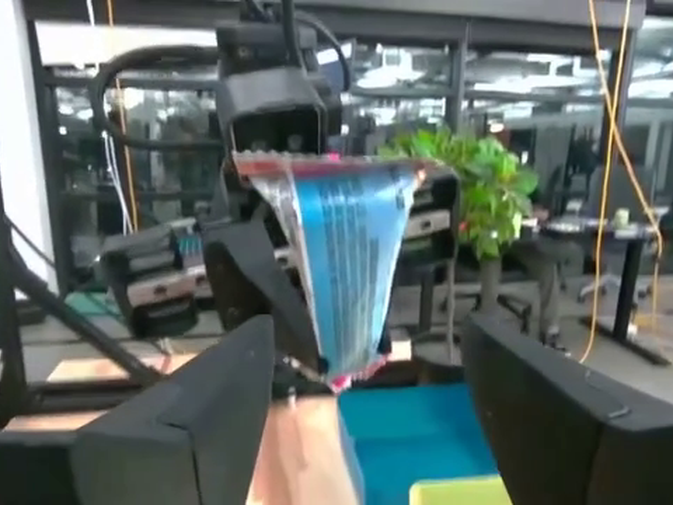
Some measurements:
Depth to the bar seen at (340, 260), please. The camera is 0.12 m from the bar seen at (340, 260).
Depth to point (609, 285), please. The camera is 3.54 m from point (609, 285).
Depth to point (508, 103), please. The camera is 3.61 m from point (508, 103).
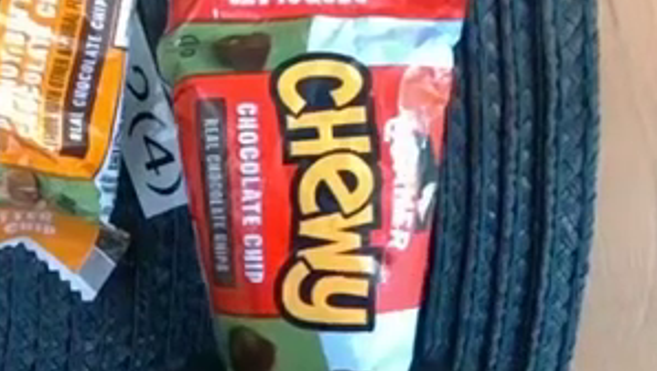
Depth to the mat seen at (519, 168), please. The camera is 0.11 m from the mat seen at (519, 168).
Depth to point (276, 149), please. The camera is 0.08 m from point (276, 149).
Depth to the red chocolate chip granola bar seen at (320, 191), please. The camera is 0.08 m from the red chocolate chip granola bar seen at (320, 191).
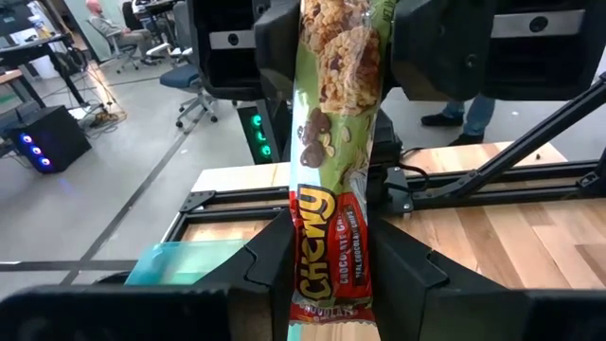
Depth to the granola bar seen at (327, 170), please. The camera is 0.09 m from the granola bar seen at (327, 170).
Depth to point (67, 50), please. The camera is 4.14 m from point (67, 50).
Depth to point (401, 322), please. The camera is 0.07 m from point (401, 322).
